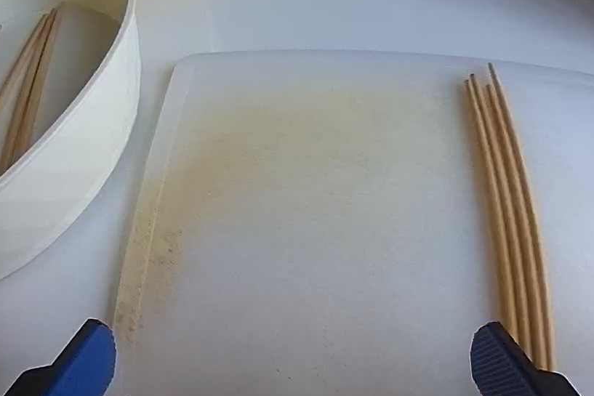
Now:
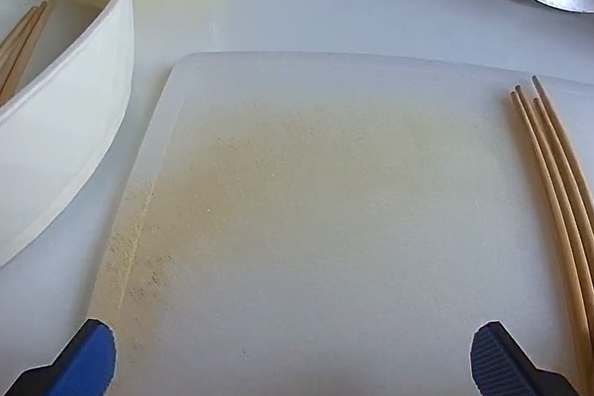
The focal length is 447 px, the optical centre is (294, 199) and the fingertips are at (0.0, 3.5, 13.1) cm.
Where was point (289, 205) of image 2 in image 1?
[274, 188]
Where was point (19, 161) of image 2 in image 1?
[62, 167]
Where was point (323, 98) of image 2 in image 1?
[303, 92]
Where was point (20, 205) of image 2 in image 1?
[63, 199]
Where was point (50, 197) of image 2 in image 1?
[85, 188]
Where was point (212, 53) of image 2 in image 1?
[208, 53]
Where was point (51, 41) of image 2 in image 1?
[65, 47]
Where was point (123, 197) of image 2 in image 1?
[141, 186]
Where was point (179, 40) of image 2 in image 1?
[177, 37]
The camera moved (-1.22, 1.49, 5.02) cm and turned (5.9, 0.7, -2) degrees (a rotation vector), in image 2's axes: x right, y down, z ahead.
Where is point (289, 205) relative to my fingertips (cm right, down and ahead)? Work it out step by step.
Same point in image 1: (274, 188)
Lens distortion: small
With the camera's turn undone = (274, 188) rotated by (-5.9, -0.7, 2) degrees = (268, 233)
Parallax in y = 233 - 205 = 28 px
Pixels from centre = 233 - 199 = 34 px
Depth = (focal length * move down - pixels from centre * move ahead) / parallax = (447 * 1.49 - 34 * 5.02) / 28 = (666.03 - 170.68) / 28 = 495.35 / 28 = 17.7 cm
Right of the camera = (x - centre x) * depth / focal length = (289 - 294) * 17.7 / 447 = -0.2 cm
Down from the camera = (y - centre y) * depth / focal length = (205 - 199) * 17.7 / 447 = 0.2 cm
Offset = (right, down, depth) - fingertips = (-0.2, 0.2, 17.7) - (0.0, 3.5, 13.1) = (-0.2, -3.3, 4.6) cm
Is that point where the fingertips would close? no
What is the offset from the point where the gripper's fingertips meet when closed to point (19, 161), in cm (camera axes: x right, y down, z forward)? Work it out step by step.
Same point in image 1: (62, 167)
Lens distortion: large, but it mostly cancels out here
With the camera's turn undone = (62, 167) rotated by (-5.9, -0.7, 2) degrees = (56, 205)
Parallax in y = 205 - 161 = 44 px
Pixels from centre = 205 - 199 = 6 px
Depth = (focal length * move down - pixels from centre * move ahead) / parallax = (447 * 1.49 - 6 * 5.02) / 44 = (666.03 - 30.12) / 44 = 635.91 / 44 = 14.5 cm
Right of the camera ~ -10.3 cm
Down from the camera ~ -1.4 cm
Offset = (right, down, depth) - fingertips = (-10.3, -1.4, 14.5) - (0.0, 3.5, 13.1) = (-10.3, -4.9, 1.4) cm
Is that point where the fingertips would close? no
